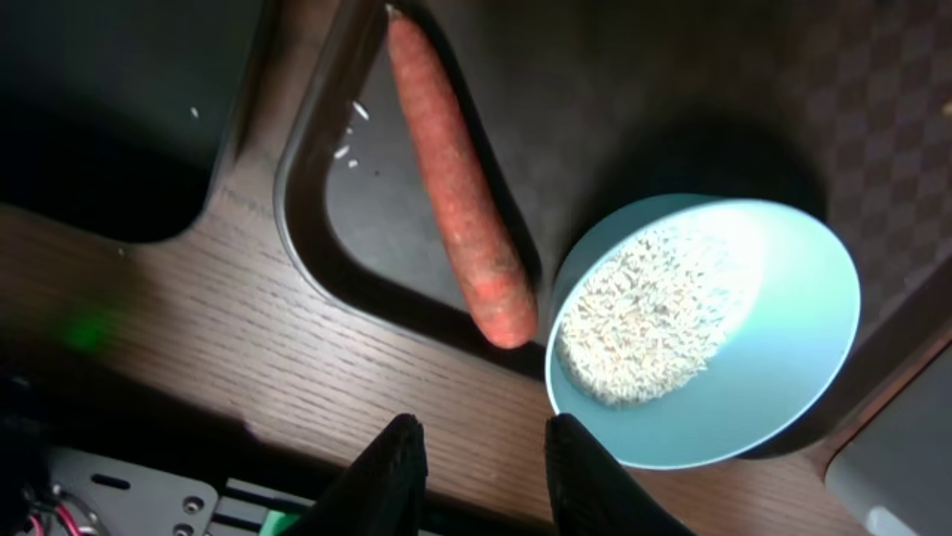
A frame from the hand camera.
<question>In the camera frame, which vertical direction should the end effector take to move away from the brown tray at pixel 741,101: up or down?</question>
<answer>down</answer>
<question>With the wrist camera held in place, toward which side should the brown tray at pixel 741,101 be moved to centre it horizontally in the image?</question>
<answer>left</answer>
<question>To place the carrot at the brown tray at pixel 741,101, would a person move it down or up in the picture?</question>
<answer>up</answer>
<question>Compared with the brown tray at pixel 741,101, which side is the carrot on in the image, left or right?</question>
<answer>left</answer>
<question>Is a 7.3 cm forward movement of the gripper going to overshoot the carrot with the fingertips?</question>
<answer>no</answer>
